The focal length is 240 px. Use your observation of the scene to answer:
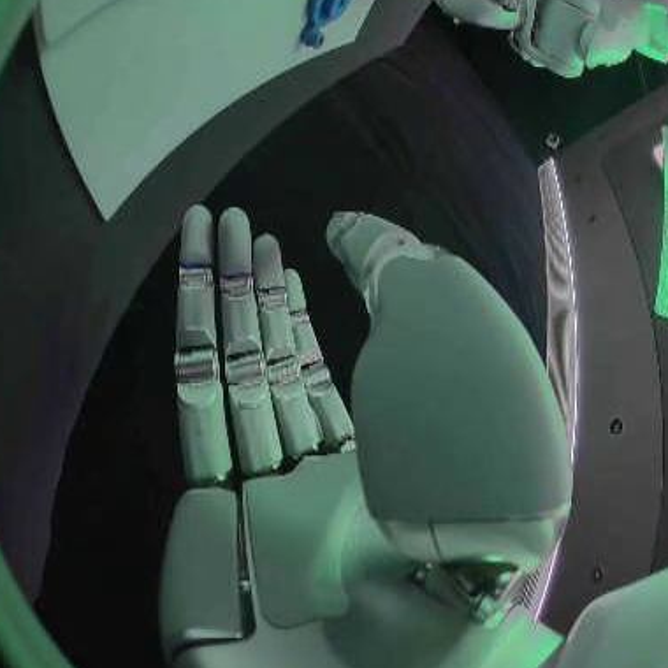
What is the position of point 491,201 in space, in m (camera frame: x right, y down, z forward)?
(0.901, -0.613, 1.077)

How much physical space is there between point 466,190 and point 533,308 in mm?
725

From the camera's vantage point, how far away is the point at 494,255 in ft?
3.23

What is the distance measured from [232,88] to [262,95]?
2.44 inches

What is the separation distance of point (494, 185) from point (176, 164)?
5.367ft

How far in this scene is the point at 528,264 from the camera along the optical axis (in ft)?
3.81

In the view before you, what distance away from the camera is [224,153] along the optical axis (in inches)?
8.84

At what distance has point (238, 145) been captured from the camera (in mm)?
238

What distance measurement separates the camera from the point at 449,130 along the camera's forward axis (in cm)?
102.9

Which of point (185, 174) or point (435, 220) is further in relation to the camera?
point (435, 220)

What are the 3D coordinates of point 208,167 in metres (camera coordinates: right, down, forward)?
(-0.141, -0.141, 0.214)

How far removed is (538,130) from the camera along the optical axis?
5.185 feet

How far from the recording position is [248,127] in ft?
0.76

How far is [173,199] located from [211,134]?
63mm

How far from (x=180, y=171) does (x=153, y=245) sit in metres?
0.07

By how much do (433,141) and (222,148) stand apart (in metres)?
1.12

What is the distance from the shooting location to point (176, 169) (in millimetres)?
167

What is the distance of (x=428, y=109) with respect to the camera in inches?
38.64

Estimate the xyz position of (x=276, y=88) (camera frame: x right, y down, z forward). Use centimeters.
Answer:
(-7.5, -22.7, 21.5)
